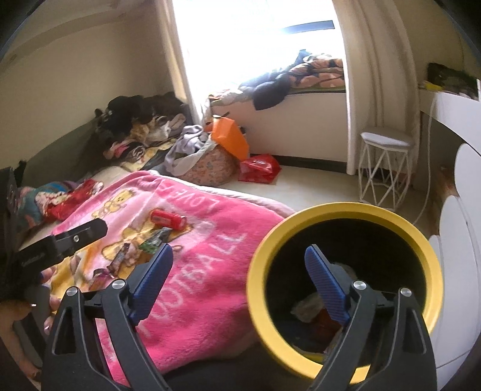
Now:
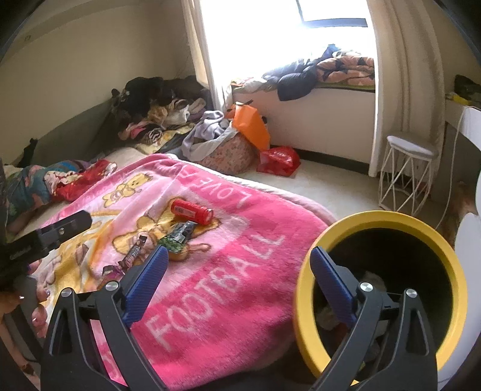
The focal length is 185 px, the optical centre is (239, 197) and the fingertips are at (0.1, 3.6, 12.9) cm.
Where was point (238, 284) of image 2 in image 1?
[204, 276]
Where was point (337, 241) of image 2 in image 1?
[293, 232]
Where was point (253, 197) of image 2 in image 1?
[221, 202]
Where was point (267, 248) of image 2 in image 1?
[230, 245]
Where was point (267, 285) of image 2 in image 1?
[229, 276]
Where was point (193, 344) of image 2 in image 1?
[167, 329]
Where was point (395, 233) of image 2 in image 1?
[361, 223]
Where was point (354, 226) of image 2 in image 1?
[314, 217]
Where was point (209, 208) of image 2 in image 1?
[182, 215]
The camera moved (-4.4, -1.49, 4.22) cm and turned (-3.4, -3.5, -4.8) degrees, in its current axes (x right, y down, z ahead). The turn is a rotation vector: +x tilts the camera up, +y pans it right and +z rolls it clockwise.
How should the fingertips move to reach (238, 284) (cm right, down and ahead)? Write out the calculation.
Match in image 1: (204, 276)
Lens distortion: too large to triangulate
Estimated depth ≈ 22.3 cm
Right of the camera ≈ -0.2 cm
Down from the camera ≈ 11.3 cm
Offset = (right, down, depth) - fingertips = (-0.2, 11.3, 22.3) - (0.1, 3.6, 12.9) = (-0.3, 7.7, 9.4) cm
Between the fingers? no
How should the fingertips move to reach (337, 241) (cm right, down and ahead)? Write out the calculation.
Match in image 1: (293, 232)
Lens distortion: too large to triangulate
Estimated depth ≈ 22.3 cm
Right of the camera ≈ 13.4 cm
Down from the camera ≈ 5.9 cm
Offset = (right, down, depth) - fingertips = (13.4, 5.9, 22.3) - (0.1, 3.6, 12.9) = (13.3, 2.3, 9.4) cm
Between the fingers? no
